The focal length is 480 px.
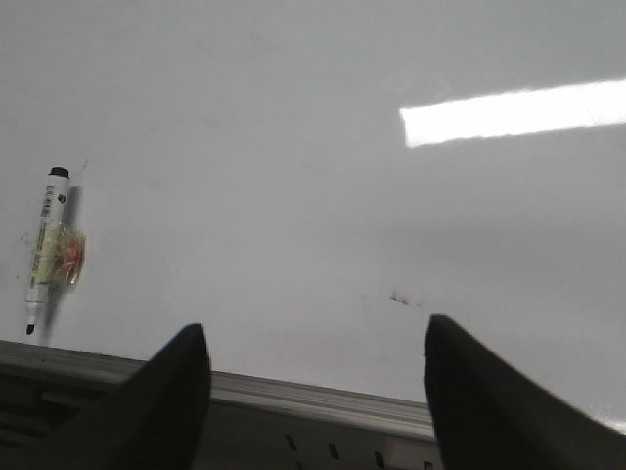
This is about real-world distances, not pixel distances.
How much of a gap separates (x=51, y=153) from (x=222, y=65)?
181mm

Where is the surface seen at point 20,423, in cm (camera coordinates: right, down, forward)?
(-35.5, 23.7, 57.5)

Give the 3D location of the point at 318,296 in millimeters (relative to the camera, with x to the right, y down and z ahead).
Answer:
(1, 47, 316)

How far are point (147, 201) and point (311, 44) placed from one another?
0.579 ft

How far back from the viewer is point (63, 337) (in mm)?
383

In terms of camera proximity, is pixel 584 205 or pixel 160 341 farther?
pixel 160 341

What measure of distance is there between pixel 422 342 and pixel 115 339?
23.0 centimetres

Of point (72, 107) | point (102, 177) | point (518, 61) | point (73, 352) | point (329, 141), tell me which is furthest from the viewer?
point (72, 107)

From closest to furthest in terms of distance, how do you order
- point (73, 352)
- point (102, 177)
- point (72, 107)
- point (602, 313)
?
point (602, 313) < point (73, 352) < point (102, 177) < point (72, 107)

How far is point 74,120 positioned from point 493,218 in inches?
14.23

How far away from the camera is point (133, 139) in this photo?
40.1cm

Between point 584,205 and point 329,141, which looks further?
point 329,141

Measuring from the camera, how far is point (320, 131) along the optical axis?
1.117ft

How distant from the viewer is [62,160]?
42.5 cm

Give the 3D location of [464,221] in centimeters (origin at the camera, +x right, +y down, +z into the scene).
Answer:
(9.0, -0.2, 29.3)

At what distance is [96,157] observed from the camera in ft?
1.350

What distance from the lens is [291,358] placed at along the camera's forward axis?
1.023 feet

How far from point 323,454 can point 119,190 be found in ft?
0.938

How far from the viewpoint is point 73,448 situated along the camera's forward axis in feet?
0.223

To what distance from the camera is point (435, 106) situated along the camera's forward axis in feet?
1.028

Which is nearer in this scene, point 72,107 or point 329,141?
point 329,141

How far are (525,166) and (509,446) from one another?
0.240 meters

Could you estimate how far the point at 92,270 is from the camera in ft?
1.273
